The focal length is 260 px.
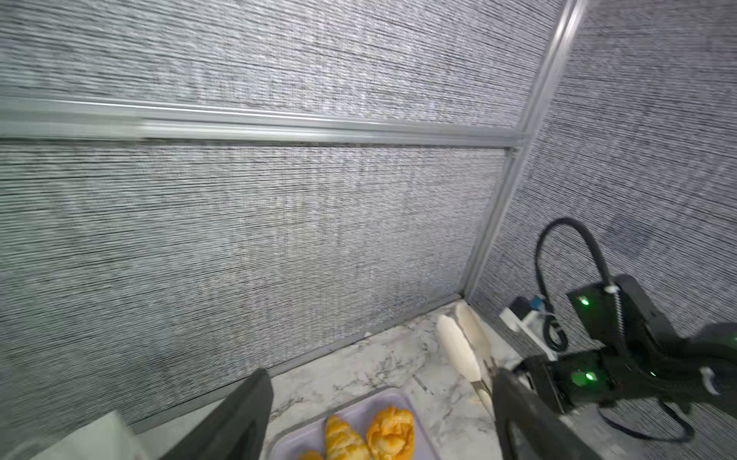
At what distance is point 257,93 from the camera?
0.331 metres

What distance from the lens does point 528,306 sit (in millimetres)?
394

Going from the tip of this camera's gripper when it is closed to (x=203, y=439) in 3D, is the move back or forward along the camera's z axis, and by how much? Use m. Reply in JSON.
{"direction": "back", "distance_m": 0.032}

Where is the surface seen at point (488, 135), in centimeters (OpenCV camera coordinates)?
(23.5, -20.2, 55.5)

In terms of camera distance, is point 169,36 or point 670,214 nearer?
point 169,36

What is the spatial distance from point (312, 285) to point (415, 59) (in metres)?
0.439

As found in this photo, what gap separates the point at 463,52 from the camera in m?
0.459

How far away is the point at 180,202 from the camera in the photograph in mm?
348

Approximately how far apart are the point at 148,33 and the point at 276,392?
54.6cm

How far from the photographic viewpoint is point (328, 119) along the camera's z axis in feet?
1.186

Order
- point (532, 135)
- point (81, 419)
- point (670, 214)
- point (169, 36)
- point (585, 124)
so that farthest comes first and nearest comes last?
point (532, 135)
point (585, 124)
point (670, 214)
point (81, 419)
point (169, 36)

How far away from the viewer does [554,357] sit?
34.7 cm

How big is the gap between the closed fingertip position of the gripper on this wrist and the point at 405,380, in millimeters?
542

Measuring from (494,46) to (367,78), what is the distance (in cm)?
27.4

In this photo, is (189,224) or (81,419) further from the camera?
(81,419)

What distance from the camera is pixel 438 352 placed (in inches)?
25.34

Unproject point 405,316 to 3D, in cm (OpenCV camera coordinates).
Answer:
(7.3, 21.4, 72.9)

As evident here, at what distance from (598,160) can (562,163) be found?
68 millimetres

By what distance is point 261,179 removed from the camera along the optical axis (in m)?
0.389

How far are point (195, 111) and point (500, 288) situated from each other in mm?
797

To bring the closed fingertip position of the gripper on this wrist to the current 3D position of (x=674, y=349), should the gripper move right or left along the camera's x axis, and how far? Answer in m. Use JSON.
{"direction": "right", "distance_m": 0.310}

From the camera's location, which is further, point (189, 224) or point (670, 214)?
point (670, 214)

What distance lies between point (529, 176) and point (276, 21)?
619 millimetres

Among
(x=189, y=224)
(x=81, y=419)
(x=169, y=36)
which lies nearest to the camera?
(x=169, y=36)

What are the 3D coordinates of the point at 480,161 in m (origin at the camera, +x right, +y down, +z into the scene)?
(0.247, -0.169, 0.627)

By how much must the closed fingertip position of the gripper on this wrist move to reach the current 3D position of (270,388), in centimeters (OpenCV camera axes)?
(-4.0, 0.2, 0.1)

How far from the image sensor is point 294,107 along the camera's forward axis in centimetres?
36.0
